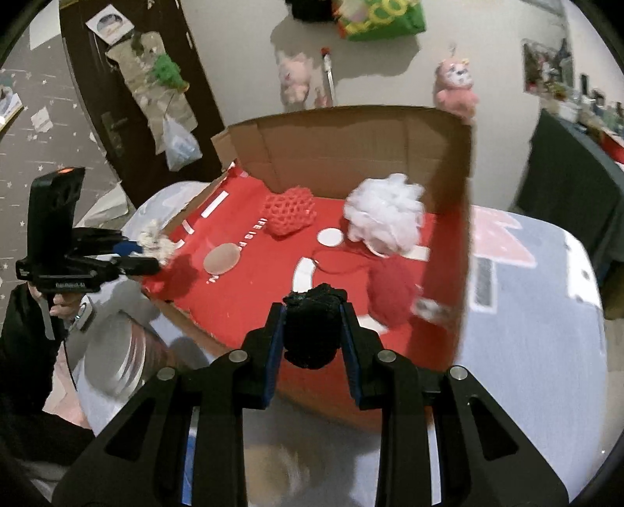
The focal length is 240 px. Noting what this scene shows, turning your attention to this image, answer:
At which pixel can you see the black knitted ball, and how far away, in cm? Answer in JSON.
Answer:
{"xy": [312, 326], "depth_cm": 11.6}

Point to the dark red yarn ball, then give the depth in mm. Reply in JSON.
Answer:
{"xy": [392, 293], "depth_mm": 192}

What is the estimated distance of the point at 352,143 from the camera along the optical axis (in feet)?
0.910

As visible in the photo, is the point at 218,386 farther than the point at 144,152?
No

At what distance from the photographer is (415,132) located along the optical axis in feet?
0.740

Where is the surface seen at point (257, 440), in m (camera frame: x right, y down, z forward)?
(-0.044, 0.162, 0.152)

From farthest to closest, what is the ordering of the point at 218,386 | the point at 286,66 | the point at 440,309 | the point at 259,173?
1. the point at 286,66
2. the point at 259,173
3. the point at 440,309
4. the point at 218,386

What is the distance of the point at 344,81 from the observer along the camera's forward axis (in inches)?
37.03

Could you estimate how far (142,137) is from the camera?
96.3 centimetres

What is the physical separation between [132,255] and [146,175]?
3.821 feet

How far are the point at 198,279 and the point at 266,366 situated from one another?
0.266 m

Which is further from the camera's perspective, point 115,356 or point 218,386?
point 115,356

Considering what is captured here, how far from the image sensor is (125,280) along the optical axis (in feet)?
1.165

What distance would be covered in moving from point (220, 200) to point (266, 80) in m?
1.128

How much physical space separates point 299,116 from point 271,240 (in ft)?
0.560

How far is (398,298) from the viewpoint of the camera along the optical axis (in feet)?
0.612

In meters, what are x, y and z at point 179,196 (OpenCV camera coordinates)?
(-0.324, -0.130, 0.530)

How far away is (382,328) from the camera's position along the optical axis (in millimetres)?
201

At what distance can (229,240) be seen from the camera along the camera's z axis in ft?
1.134
